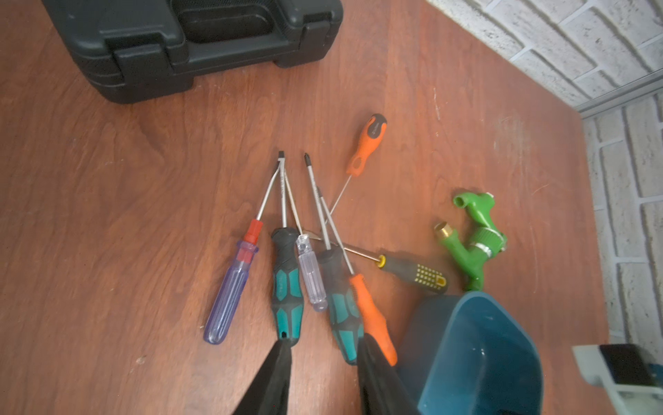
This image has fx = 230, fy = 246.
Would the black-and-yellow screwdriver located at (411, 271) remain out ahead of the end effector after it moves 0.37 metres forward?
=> No
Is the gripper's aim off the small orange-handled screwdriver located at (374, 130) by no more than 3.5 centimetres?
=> No
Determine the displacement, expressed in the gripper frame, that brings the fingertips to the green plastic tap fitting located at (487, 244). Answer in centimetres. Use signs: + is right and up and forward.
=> 22.8, -10.0, 21.3
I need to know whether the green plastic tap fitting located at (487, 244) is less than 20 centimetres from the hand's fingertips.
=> No
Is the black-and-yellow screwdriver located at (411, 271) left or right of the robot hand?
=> right
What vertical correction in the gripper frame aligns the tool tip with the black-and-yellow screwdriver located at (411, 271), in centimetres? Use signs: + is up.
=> -9.8
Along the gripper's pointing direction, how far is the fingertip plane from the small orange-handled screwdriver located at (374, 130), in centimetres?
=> 23.4
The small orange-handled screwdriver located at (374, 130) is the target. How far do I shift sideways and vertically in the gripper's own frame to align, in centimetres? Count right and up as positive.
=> 5.8, 4.2
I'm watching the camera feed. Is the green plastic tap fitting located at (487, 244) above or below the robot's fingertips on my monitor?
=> Above
